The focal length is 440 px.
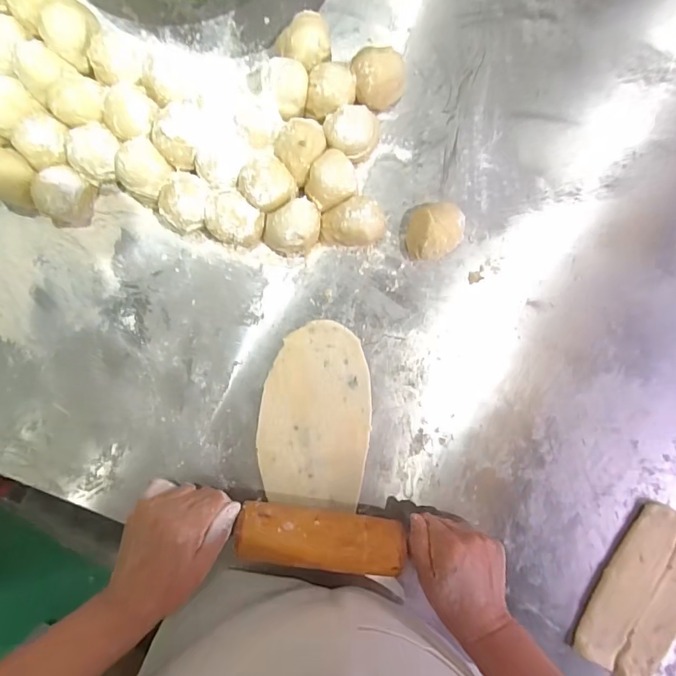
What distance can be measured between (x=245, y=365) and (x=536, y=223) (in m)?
0.360

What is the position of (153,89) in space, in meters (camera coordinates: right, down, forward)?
(-0.177, -0.238, 0.421)

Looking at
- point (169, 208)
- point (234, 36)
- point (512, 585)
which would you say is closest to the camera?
point (169, 208)

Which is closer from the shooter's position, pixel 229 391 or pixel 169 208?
pixel 169 208

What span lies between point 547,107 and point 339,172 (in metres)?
0.263

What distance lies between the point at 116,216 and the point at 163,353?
15.2 centimetres

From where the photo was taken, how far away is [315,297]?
0.480m

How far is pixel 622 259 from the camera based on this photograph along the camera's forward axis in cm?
49.6

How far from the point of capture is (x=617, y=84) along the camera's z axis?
0.489 m

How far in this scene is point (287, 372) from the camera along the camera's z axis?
48.1 centimetres

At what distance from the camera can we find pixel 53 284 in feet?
1.530

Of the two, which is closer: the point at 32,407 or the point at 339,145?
the point at 339,145

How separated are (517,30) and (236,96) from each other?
0.314 m

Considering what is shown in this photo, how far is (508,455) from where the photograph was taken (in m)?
0.505

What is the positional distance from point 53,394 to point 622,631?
0.693m

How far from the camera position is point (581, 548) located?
0.513 metres

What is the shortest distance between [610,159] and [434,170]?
0.201 metres

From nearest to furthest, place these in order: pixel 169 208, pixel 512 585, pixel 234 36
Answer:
pixel 169 208
pixel 234 36
pixel 512 585

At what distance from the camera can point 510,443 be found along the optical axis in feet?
1.655

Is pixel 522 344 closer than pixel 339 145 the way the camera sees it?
No

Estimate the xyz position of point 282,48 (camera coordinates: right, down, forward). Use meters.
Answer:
(-0.055, -0.286, 0.435)

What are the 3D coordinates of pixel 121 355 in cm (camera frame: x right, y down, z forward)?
(-23.3, 1.9, 47.3)

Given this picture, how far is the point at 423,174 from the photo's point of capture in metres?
0.480
